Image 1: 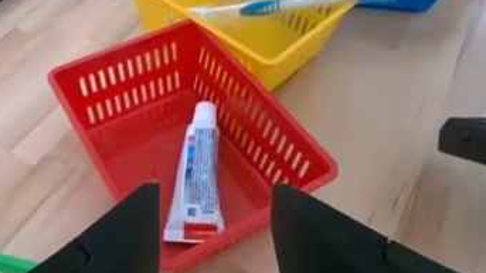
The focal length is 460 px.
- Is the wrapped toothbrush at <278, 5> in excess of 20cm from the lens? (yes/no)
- Yes
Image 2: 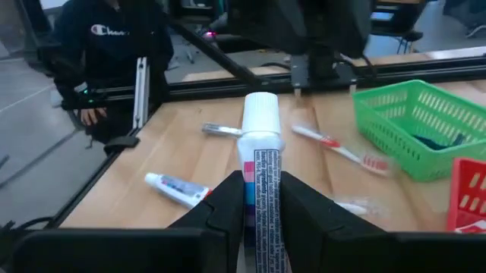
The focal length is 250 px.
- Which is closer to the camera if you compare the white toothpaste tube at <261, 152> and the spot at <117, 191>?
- I'd say the white toothpaste tube at <261, 152>.
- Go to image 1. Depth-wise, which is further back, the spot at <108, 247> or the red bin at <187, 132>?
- Probably the red bin at <187, 132>.
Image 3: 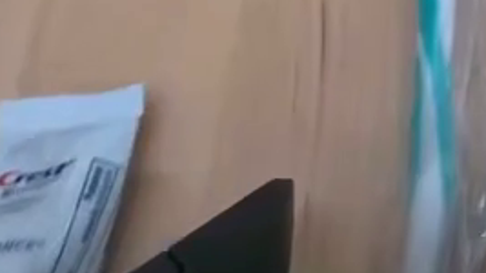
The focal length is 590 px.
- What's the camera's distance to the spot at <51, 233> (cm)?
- Around 11.7cm.
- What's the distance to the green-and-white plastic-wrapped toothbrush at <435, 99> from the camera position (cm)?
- The depth is 10.5cm.
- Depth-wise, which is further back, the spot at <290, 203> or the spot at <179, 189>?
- The spot at <179, 189>, it's more distant.
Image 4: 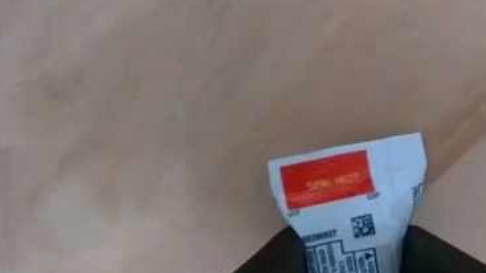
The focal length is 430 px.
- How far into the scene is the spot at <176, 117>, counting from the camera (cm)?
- About 9.0cm from the camera.
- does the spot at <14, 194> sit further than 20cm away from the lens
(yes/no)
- No
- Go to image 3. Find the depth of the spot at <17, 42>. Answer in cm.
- The depth is 15.0cm.
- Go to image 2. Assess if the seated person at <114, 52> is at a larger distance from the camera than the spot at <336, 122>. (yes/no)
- Yes
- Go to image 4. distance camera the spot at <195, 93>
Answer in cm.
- I'd estimate 8.8cm.
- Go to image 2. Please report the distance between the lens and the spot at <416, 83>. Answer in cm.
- Roughly 36.4cm.
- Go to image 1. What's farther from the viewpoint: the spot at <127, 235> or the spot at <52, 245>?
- The more distant is the spot at <52, 245>.
